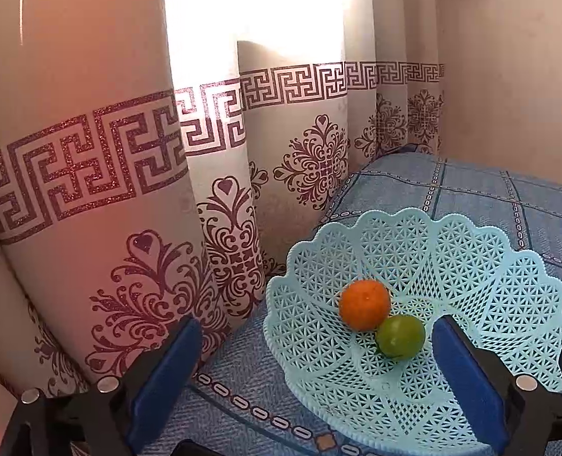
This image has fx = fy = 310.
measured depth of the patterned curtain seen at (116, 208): 14.6 cm.
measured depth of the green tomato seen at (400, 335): 17.9 cm.
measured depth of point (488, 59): 78.1 cm.
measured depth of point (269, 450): 15.2 cm.
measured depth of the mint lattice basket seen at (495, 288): 20.8 cm.
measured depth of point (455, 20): 78.0 cm.
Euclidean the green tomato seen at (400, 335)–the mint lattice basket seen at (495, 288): 10.6 cm.
